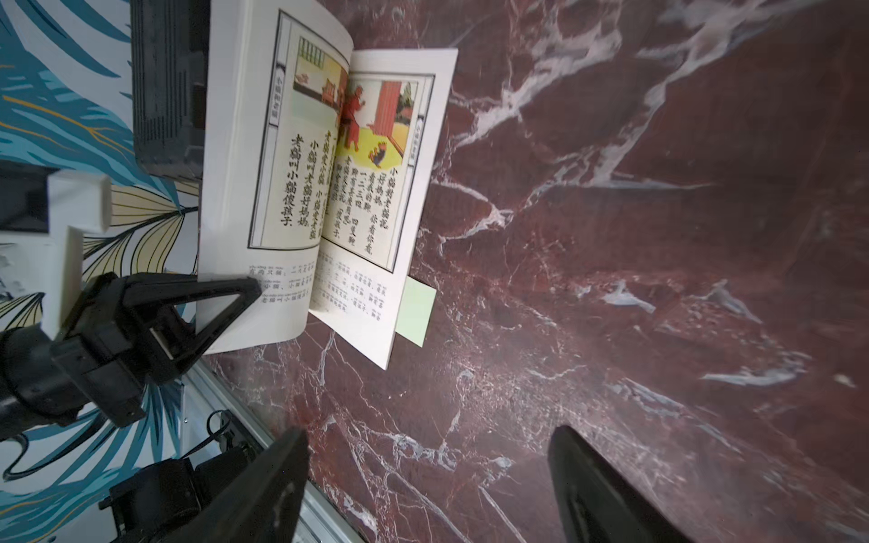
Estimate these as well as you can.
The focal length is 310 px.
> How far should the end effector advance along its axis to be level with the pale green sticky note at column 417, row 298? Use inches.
6.4 inches
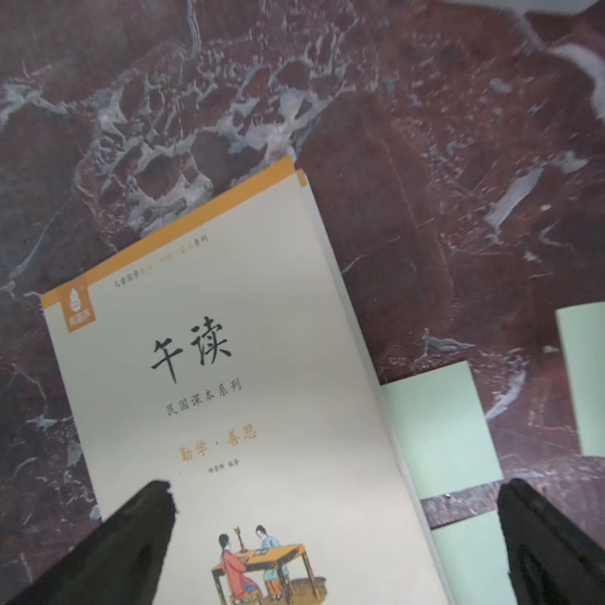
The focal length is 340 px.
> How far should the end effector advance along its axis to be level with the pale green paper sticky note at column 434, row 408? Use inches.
2.2 inches
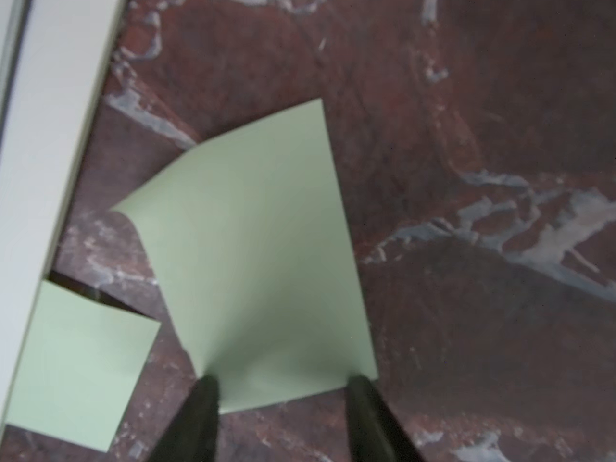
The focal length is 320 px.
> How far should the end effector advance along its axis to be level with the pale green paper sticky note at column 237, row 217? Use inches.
0.3 inches
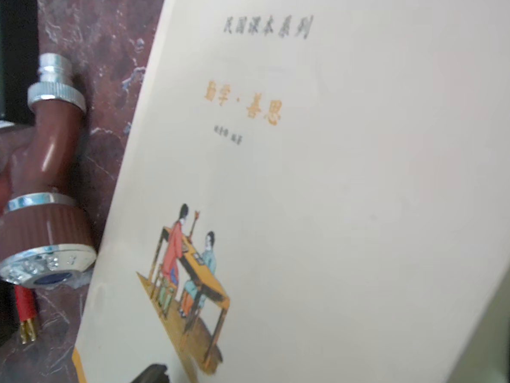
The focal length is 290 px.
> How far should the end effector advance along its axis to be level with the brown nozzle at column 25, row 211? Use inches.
2.4 inches
